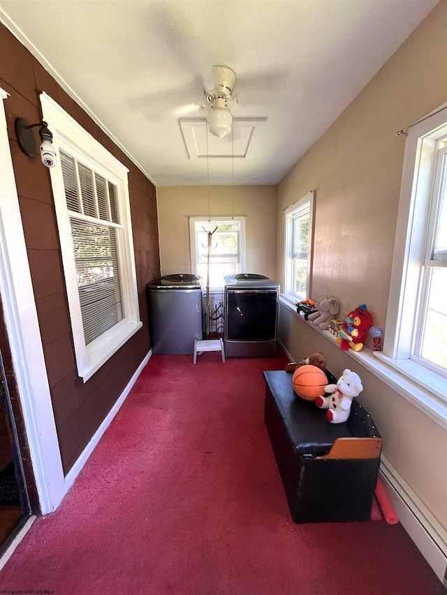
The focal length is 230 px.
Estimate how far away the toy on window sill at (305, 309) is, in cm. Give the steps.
Edge pixels: (306, 298), (306, 320)
True span ≈ 21.4 cm
Span in the image = 320 - 298 = 22 px
Depth = focal length * true span / span in the image = 230 * 21.4 / 22 = 223.7 cm
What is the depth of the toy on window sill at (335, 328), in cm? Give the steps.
Edge pixels: (339, 319), (331, 333)
True span ≈ 12.7 cm
Span in the image = sqrt((339 - 331)^2 + (333 - 319)^2) = 16 px
Depth = focal length * true span / span in the image = 230 * 12.7 / 16 = 182.6 cm
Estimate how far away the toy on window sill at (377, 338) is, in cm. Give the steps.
Edge pixels: (376, 326), (376, 351)
True span ≈ 15.5 cm
Span in the image = 351 - 326 = 25 px
Depth = focal length * true span / span in the image = 230 * 15.5 / 25 = 142.6 cm
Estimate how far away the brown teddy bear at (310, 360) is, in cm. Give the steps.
Edge pixels: (285, 367), (326, 365)
True span ≈ 29.7 cm
Span in the image = sqrt((326 - 285)^2 + (367 - 365)^2) = 41 px
Depth = focal length * true span / span in the image = 230 * 29.7 / 41 = 166.6 cm
